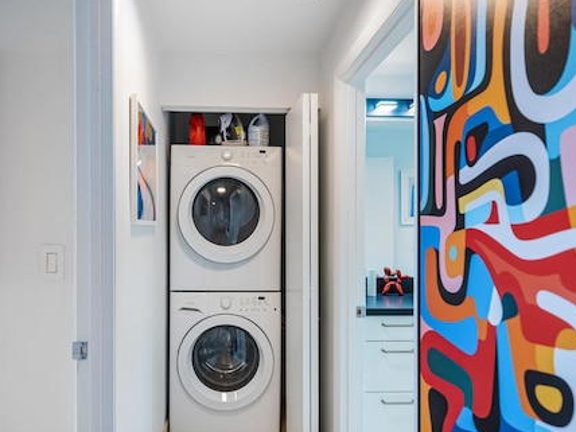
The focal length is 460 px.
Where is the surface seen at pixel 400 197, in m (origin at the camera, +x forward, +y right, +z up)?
(3.39, 0.78, 0.13)

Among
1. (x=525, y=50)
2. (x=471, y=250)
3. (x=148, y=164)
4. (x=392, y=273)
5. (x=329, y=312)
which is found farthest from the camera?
(x=392, y=273)

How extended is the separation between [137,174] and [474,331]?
1310 millimetres

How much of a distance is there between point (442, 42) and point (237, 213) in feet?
6.22

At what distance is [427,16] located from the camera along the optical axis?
1.33 meters

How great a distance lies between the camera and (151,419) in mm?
2250

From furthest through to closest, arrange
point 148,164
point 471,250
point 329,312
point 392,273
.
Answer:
point 392,273 → point 329,312 → point 148,164 → point 471,250

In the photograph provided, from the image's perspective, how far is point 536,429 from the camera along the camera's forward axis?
0.85 metres

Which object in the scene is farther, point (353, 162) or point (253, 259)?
point (253, 259)

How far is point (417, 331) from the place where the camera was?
4.44 feet

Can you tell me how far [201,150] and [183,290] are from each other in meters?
0.89

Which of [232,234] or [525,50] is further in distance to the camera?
[232,234]

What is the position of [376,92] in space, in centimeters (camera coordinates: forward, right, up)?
(327, 58, 83)

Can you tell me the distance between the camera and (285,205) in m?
2.92

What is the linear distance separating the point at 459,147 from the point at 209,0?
1.60 m

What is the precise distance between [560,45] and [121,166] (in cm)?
126

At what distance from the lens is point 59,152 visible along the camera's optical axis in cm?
161

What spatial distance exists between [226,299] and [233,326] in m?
0.18

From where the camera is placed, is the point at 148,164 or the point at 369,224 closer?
the point at 148,164

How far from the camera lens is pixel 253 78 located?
296 centimetres

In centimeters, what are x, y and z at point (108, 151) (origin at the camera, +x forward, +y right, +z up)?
(140, -56, 20)

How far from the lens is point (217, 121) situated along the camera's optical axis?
3.37m

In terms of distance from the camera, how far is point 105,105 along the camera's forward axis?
1398mm
